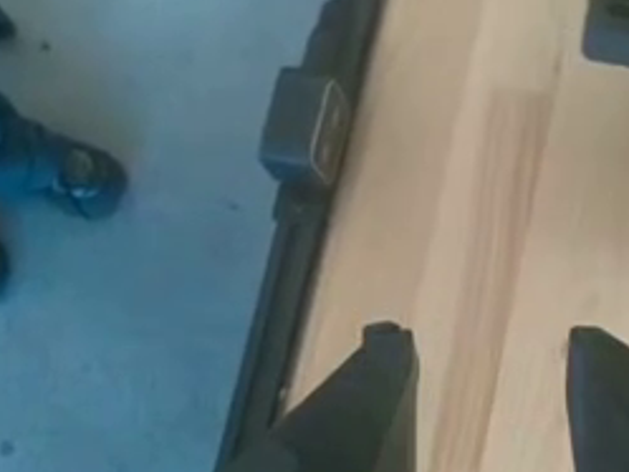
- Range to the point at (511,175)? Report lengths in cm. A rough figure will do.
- 40 cm
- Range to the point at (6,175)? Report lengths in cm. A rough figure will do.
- 117 cm
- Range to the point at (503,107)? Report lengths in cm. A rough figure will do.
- 41 cm
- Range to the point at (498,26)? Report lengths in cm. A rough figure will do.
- 42 cm
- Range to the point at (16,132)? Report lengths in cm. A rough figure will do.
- 115 cm
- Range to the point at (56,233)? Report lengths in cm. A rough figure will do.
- 127 cm
